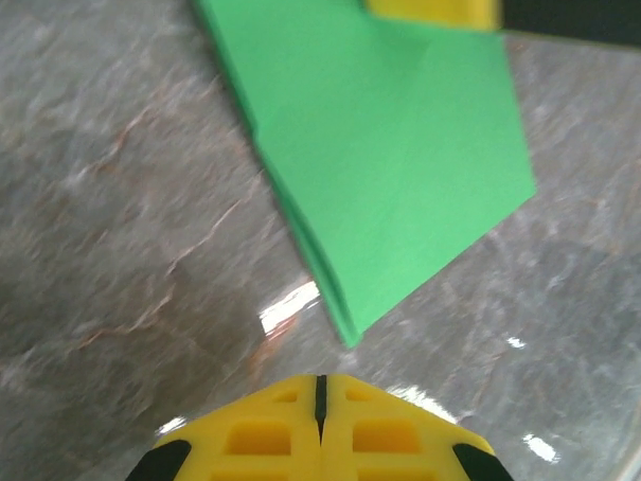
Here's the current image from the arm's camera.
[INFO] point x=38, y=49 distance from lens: 7 centimetres
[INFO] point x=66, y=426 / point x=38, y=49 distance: 7 centimetres
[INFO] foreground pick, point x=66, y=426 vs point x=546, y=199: point x=66, y=426
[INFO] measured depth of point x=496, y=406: 16 centimetres
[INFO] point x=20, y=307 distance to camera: 8 centimetres
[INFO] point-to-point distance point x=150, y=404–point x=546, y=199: 15 centimetres
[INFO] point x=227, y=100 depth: 9 centimetres
